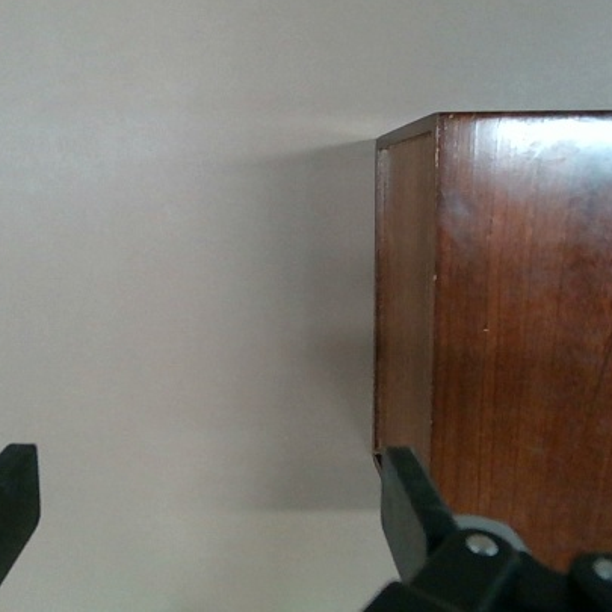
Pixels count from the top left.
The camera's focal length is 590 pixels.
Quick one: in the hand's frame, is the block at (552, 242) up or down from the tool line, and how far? Move the gripper 50 mm up.
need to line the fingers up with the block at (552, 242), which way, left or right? Right for the block at (552, 242).
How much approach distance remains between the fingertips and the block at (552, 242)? I'd say 244 mm.
